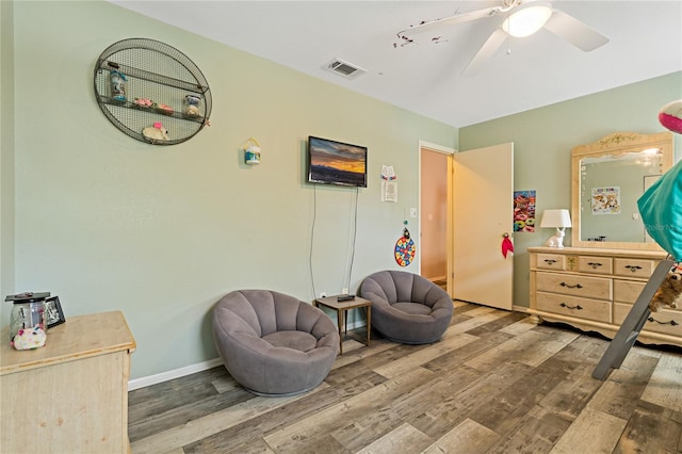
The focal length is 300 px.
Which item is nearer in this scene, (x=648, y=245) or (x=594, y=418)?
(x=594, y=418)

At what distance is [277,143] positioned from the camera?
9.62 feet

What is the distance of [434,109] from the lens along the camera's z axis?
4145mm

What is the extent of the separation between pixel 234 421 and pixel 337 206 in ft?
7.13

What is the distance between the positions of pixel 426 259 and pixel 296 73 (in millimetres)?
4272

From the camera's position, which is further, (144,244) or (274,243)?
(274,243)

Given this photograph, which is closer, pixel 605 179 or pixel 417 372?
pixel 417 372

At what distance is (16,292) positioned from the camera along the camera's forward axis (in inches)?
72.5

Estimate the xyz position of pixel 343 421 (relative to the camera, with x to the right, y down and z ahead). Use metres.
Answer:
(0.02, 1.19, 1.87)

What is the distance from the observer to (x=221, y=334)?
85.6 inches

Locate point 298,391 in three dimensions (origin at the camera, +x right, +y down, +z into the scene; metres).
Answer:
(-0.30, 1.17, 2.16)

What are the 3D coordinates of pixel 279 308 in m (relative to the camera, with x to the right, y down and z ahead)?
(-0.55, 0.73, 2.72)

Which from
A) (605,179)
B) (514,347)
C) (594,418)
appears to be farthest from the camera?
(605,179)

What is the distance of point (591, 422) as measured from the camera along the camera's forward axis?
6.10 feet

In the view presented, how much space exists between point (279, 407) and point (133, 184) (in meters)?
1.89

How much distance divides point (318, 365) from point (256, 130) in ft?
6.78

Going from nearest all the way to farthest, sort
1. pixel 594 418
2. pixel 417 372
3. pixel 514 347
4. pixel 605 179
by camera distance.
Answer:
pixel 594 418 → pixel 417 372 → pixel 514 347 → pixel 605 179

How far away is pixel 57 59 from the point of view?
1971 mm

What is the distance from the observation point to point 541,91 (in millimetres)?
3572

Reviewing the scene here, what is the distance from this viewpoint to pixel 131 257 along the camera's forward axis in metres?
2.22

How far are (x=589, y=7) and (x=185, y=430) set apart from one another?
12.7ft

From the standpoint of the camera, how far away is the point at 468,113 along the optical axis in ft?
14.2

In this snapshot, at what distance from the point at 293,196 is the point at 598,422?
280 cm
